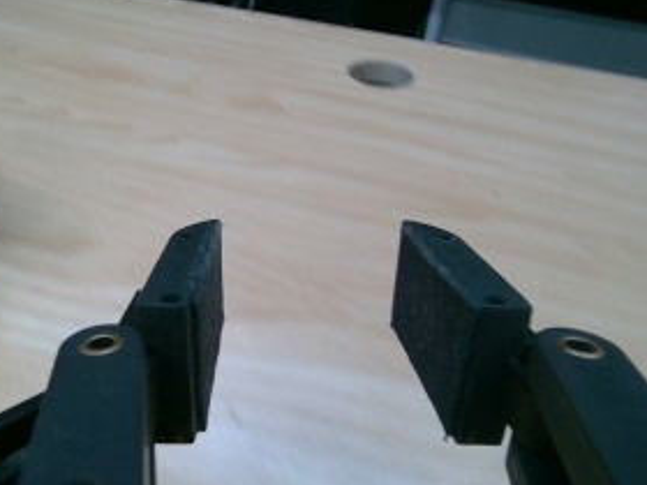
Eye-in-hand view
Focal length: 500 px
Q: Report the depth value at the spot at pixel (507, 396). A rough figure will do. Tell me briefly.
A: Somewhere near 8 cm.
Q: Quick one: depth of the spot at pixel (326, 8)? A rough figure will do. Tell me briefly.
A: Looks like 157 cm.
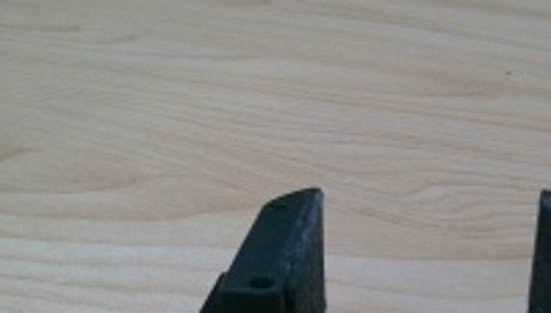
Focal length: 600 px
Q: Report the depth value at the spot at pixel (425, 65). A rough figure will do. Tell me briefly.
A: Somewhere near 29 cm.
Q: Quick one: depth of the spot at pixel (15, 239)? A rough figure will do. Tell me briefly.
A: Looks like 21 cm.
